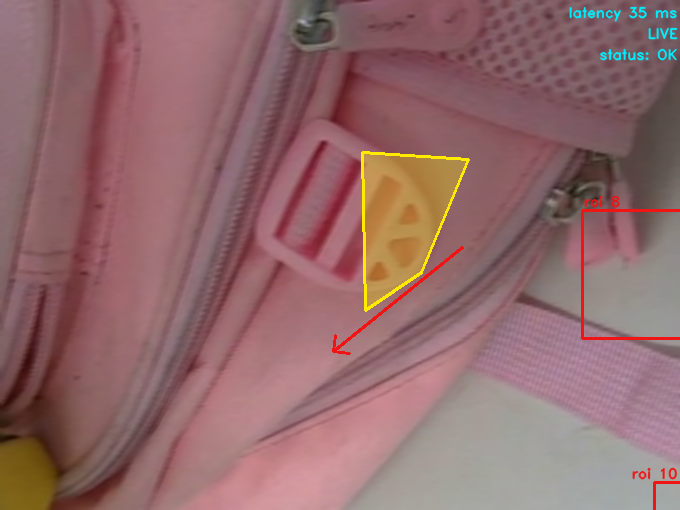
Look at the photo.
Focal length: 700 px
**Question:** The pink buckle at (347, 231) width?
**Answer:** 3.8 centimeters

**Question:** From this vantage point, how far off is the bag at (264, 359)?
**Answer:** 17.9 centimeters

